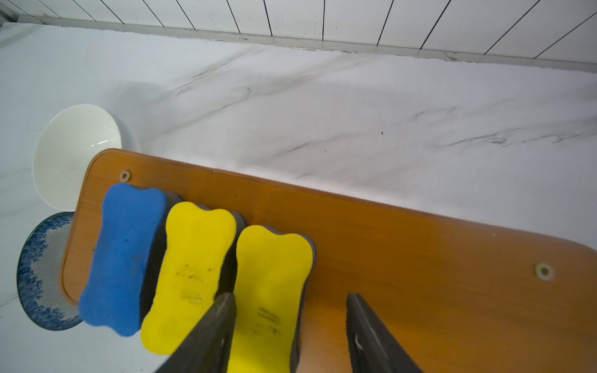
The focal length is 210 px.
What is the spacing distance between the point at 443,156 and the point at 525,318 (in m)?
0.197

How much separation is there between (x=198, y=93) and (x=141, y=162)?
210mm

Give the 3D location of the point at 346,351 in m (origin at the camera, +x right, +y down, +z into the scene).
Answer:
(0.029, 0.080, 0.108)

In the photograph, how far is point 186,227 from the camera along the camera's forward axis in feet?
0.351

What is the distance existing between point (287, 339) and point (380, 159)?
0.233m

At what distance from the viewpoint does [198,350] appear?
0.208 feet

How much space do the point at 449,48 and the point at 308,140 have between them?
0.228m

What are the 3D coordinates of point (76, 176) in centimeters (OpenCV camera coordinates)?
(-32.4, -1.4, 31.6)

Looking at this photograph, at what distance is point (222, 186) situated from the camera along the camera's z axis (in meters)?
0.132

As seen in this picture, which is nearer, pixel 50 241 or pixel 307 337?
pixel 307 337

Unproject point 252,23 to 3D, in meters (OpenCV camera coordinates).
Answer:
(-0.055, -0.222, 0.304)

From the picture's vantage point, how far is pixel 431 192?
0.830ft

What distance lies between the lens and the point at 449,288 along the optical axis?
0.353 feet

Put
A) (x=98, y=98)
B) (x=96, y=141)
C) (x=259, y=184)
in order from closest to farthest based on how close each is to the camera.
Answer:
(x=259, y=184) < (x=96, y=141) < (x=98, y=98)

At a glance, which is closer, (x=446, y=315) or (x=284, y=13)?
(x=446, y=315)

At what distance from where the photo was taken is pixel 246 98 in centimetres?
30.3

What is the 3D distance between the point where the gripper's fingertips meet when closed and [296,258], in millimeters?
21

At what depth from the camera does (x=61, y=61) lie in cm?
35.3

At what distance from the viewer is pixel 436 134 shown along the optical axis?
26.3 cm

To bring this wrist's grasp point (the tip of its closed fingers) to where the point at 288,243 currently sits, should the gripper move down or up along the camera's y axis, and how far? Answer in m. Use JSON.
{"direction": "up", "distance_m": 0.027}

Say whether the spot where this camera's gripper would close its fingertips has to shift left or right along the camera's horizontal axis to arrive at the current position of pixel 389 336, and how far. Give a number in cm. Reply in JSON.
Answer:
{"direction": "right", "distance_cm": 3.2}

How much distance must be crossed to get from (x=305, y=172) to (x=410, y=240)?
6.82 inches

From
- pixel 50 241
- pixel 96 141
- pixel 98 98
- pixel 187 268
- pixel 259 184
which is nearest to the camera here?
pixel 187 268

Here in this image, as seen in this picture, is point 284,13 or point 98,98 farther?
point 98,98

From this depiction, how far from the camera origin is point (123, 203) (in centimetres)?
11.6

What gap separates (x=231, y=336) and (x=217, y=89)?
30.5cm

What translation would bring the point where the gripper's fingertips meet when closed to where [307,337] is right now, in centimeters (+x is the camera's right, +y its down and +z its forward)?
(0.8, 2.4, 1.6)
